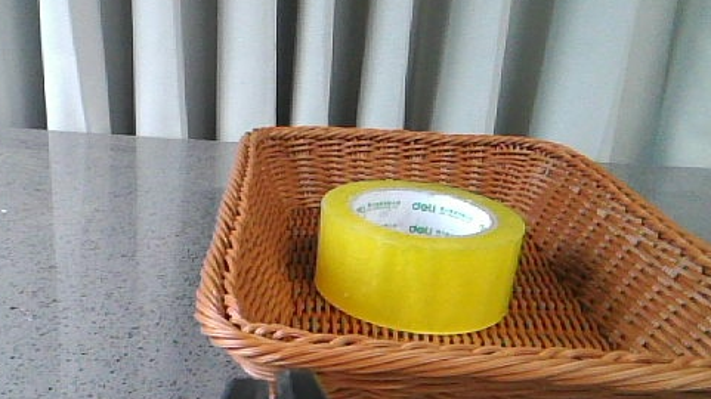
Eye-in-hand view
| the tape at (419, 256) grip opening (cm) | 10.5 |
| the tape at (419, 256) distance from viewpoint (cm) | 35.4 |
